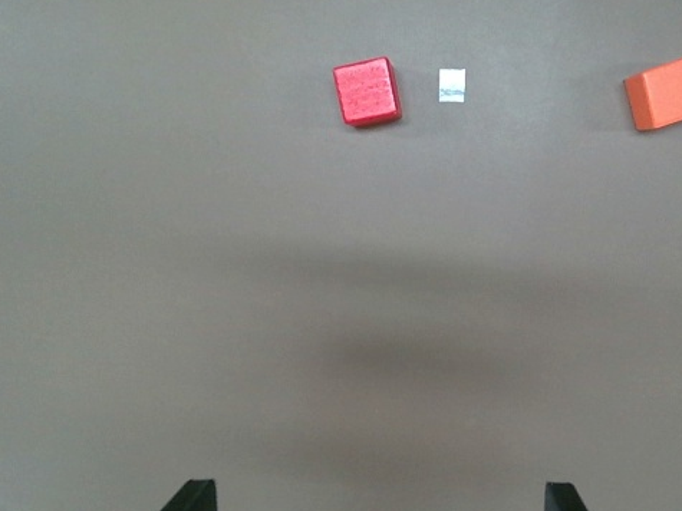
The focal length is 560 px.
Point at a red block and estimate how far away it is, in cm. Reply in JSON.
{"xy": [366, 88], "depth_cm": 48.8}
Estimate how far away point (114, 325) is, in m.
0.602
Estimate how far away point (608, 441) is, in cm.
60.5
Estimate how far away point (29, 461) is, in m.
0.647
